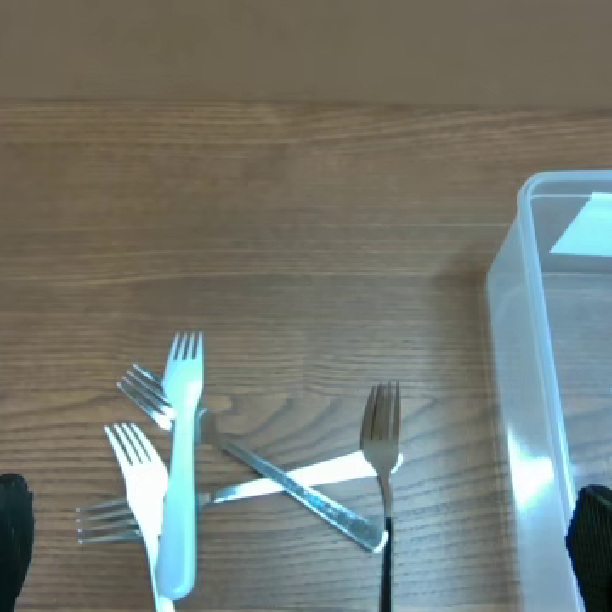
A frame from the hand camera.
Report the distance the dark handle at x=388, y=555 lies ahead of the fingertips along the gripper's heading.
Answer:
155 mm
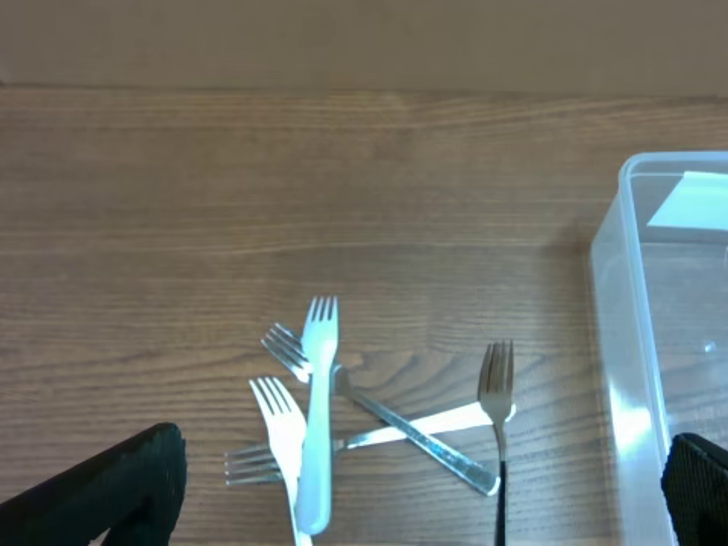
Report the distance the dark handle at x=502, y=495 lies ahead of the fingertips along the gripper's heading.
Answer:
155 mm
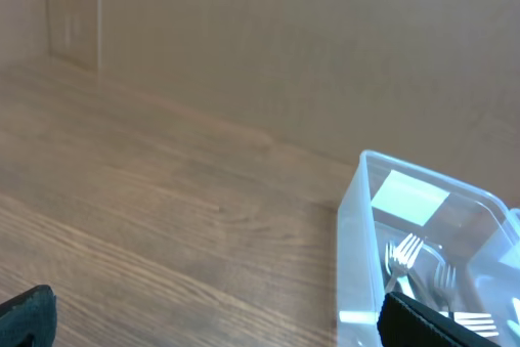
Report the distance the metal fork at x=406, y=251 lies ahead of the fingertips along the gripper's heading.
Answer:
300 mm
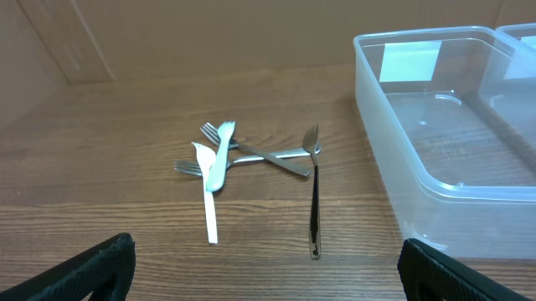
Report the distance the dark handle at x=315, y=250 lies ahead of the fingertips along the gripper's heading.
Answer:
119 mm
